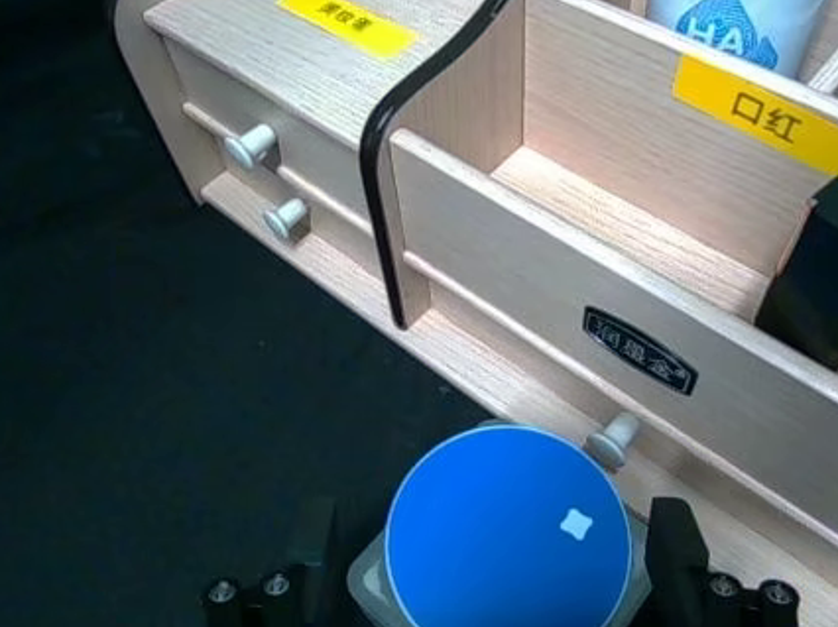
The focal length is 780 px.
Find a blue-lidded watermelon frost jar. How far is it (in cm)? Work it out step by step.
Location: (508, 549)
Edges: (401, 601), (617, 492)
Apparent size = √((617 - 401)² + (601 - 492)²) = 242 px
Actual size ≈ 5.3 cm
Distance = focal length × actual size / apparent size = 780 × 5.3 / 242 = 17.1 cm
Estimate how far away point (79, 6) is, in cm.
39.9
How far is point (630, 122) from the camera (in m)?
0.214
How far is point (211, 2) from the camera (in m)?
0.248
